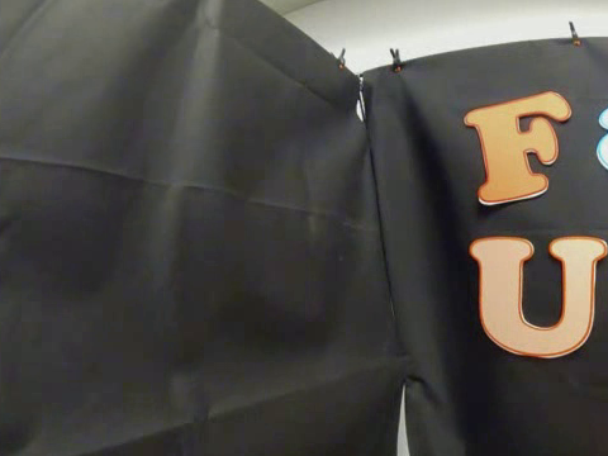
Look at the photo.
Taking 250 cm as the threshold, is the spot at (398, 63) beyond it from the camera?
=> No.
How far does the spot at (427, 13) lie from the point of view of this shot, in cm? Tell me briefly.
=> From the viewpoint of this photo, the spot at (427, 13) is 121.1 cm away.
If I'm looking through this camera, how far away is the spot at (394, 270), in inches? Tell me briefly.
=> The estimated depth of the spot at (394, 270) from the camera is 42.2 in.
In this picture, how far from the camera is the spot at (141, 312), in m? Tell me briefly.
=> The spot at (141, 312) is at a depth of 0.504 m.
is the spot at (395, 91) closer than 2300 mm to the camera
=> Yes.
